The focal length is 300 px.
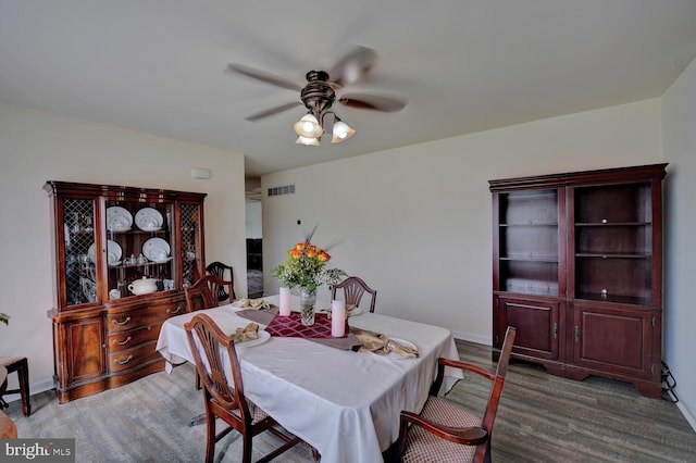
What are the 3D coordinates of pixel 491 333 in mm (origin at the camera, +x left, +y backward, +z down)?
(-1745, -3686, 1241)

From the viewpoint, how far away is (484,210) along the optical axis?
12.1 ft

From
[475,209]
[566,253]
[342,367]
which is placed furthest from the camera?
[475,209]

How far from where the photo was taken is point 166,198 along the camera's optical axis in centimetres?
332

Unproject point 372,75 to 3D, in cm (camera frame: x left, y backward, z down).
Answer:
(-19, -229, -119)

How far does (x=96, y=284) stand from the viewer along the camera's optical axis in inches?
113

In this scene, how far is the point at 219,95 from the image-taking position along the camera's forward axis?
2.59 m

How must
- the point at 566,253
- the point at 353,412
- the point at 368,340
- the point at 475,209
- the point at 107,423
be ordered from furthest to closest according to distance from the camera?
the point at 475,209
the point at 566,253
the point at 107,423
the point at 368,340
the point at 353,412

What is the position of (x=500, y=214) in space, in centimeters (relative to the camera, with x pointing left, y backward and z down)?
(-173, -342, -19)

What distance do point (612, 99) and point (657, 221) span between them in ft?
3.90

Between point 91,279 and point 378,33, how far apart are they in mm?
3284

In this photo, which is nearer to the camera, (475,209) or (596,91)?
(596,91)

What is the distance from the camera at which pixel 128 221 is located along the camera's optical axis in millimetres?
3203

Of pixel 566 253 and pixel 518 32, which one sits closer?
pixel 518 32

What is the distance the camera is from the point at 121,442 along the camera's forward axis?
2.12 meters

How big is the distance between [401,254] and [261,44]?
3206 millimetres

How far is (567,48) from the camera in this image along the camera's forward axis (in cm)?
199

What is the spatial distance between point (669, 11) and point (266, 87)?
100 inches

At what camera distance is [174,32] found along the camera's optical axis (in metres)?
1.76

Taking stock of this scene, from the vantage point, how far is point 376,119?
319 cm

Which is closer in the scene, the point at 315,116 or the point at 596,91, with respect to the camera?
the point at 315,116

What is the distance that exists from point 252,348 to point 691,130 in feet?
11.5

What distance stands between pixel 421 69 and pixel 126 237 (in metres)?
3.31
